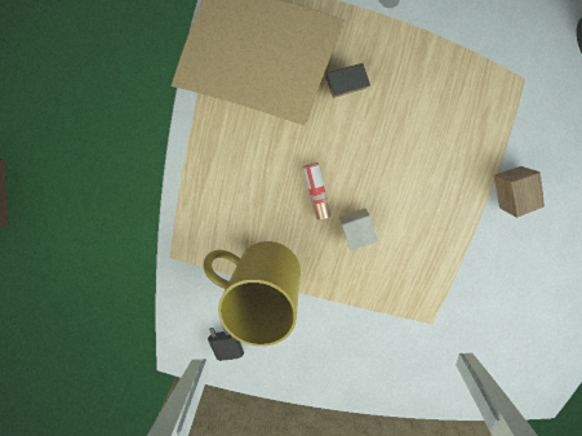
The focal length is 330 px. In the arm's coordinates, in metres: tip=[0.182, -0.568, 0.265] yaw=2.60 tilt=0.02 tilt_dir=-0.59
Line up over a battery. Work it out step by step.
Battery: at (316, 191)
Spot straight below the gripper: (320, 188)
Gap right in the picture: about -0.004 m
Gap up in the picture: about -0.003 m
Picture right, in the arm's axes = (cos(yaw), sin(yaw)) = (cos(2.60), sin(2.60)) = (-0.857, 0.516)
Picture up, in the arm's axes = (-sin(yaw), cos(yaw)) = (-0.516, -0.857)
Move = gap right * picture right + gap up * picture up = -0.004 * (-0.857, 0.516) + (-0.003) * (-0.516, -0.857) = (0.005, 0.001) m
Target = tip + move = (0.182, -0.568) + (0.005, 0.001) = (0.187, -0.567) m
Distance to move = sqrt(0.005^2 + 0.001^2) = 0.005 m
Lined up to begin with (within 0.02 m)? 0.005 < 0.02, so yes
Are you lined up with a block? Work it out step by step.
Block: at (358, 228)
Spot straight below the gripper: (320, 188)
Gap right in the picture: about 0.043 m
Gap up in the picture: about -0.043 m
Picture right, in the arm's axes = (cos(yaw), sin(yaw)) = (cos(2.60), sin(2.60)) = (-0.857, 0.516)
Picture up, in the arm's axes = (-sin(yaw), cos(yaw)) = (-0.516, -0.857)
Move = gap right * picture right + gap up * picture up = 0.043 * (-0.857, 0.516) + (-0.043) * (-0.516, -0.857) = (-0.015, 0.059) m
Target = tip + move = (0.182, -0.568) + (-0.015, 0.059) = (0.167, -0.509) m
Distance to move = sqrt((-0.015)^2 + 0.059^2) = 0.061 m
Lined up (within 0.02 m)? 0.061 >= 0.02, so no
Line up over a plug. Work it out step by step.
Plug: at (225, 346)
Spot straight below the gripper: (320, 188)
Gap right in the picture: about -0.133 m
Gap up in the picture: about -0.223 m
Picture right, in the arm's axes = (cos(yaw), sin(yaw)) = (cos(2.60), sin(2.60)) = (-0.857, 0.516)
Picture up, in the arm's axes = (-sin(yaw), cos(yaw)) = (-0.516, -0.857)
Move = gap right * picture right + gap up * picture up = -0.133 * (-0.857, 0.516) + (-0.223) * (-0.516, -0.857) = (0.229, 0.122) m
Target = tip + move = (0.182, -0.568) + (0.229, 0.122) = (0.411, -0.446) m
Distance to move = sqrt(0.229^2 + 0.122^2) = 0.259 m
Lined up to begin with (within 0.02 m)? 0.259 >= 0.02, so no
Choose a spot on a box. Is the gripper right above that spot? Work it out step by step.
Box: at (257, 52)
Spot straight below the gripper: (320, 188)
Gap right in the picture: about -0.064 m
Gap up in the picture: about 0.154 m
Picture right, in the arm's axes = (cos(yaw), sin(yaw)) = (cos(2.60), sin(2.60)) = (-0.857, 0.516)
Picture up, in the arm's axes = (-sin(yaw), cos(yaw)) = (-0.516, -0.857)
Move = gap right * picture right + gap up * picture up = -0.064 * (-0.857, 0.516) + 0.154 * (-0.516, -0.857) = (-0.025, -0.165) m
Target = tip + move = (0.182, -0.568) + (-0.025, -0.165) = (0.157, -0.733) m
Distance to move = sqrt((-0.025)^2 + (-0.165)^2) = 0.167 m
Lined up (within 0.02 m)? 0.167 >= 0.02, so no
